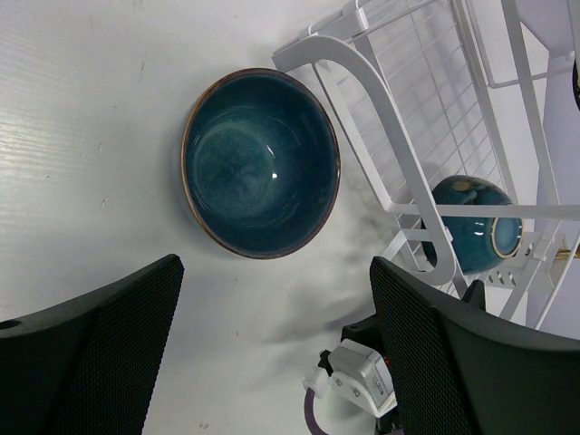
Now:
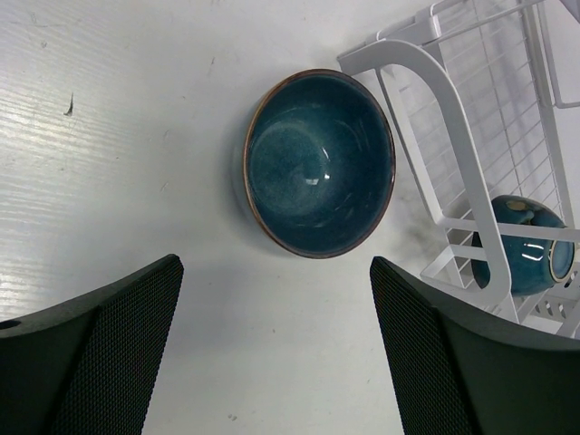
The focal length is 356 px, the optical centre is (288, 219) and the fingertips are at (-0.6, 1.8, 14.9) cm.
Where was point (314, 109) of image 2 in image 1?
[254, 108]
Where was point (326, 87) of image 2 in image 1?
[262, 86]
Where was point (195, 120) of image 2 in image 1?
[130, 130]
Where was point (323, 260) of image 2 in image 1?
[278, 259]
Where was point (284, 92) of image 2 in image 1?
[217, 95]
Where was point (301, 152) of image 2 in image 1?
[246, 152]
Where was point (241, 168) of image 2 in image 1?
[180, 176]
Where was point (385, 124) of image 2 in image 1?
[325, 118]
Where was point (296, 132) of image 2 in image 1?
[239, 133]
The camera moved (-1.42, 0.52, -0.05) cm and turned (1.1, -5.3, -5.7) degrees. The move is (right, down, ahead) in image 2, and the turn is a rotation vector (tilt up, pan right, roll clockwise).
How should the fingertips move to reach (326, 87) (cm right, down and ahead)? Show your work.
In image 1: (262, 86)
Lens distortion: small
With the camera's turn undone = (262, 86) rotated by (-1.1, 5.3, 5.7) degrees = (308, 94)
Shift in x = 308 - 326 = -18 px
Pixels from centre = 308 - 288 = 20 px
Depth = (focal length × move right - pixels from centre × move ahead) / shift = (356 × (-1.42) - 20 × (-0.05)) / (-18) = (-505.52 - (-1)) / (-18) = -504.52 / (-18) = 28.0 cm
Right of the camera = (x - centre x) × depth / focal length = (326 - 288) × 28.0 / 356 = 3.0 cm
Down from the camera = (y - centre y) × depth / focal length = (87 - 219) × 28.0 / 356 = -10.4 cm
Offset = (right, down, depth) - fingertips = (3.0, -10.4, 28.0) - (-0.6, 1.8, 14.9) = (3.6, -12.2, 13.1) cm
Between the fingers? no
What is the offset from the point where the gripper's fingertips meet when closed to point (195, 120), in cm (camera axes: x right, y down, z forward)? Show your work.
In image 1: (130, 130)
Lens distortion: small
With the camera's turn undone = (130, 130) rotated by (-1.1, 5.3, 5.7) degrees = (177, 127)
Shift in x = 177 - 195 = -18 px
Pixels from centre = 177 - 288 = -111 px
Depth = (focal length × move right - pixels from centre × move ahead) / shift = (356 × (-1.42) - (-111) × (-0.05)) / (-18) = (-505.52 - 5.55) / (-18) = -511.07 / (-18) = 28.4 cm
Right of the camera = (x - centre x) × depth / focal length = (195 - 288) × 28.4 / 356 = -7.4 cm
Down from the camera = (y - centre y) × depth / focal length = (120 - 219) × 28.4 / 356 = -7.9 cm
Offset = (right, down, depth) - fingertips = (-7.4, -7.9, 28.4) - (-0.6, 1.8, 14.9) = (-6.8, -9.7, 13.5) cm
Between the fingers? no
